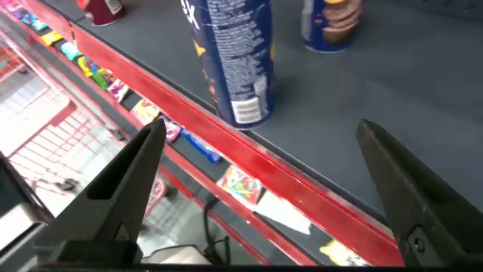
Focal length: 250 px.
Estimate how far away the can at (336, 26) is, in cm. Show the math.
Real size ≈ 6.3 cm
Endpoints: (301, 26), (356, 26)
Size in the image = 356 - 301 = 55 px
Depth = focal length * real size / size in the image = 250 * 6.3 / 55 = 28.6 cm
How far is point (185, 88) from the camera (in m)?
0.33
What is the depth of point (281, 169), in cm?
25.1
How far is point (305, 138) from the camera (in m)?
0.25
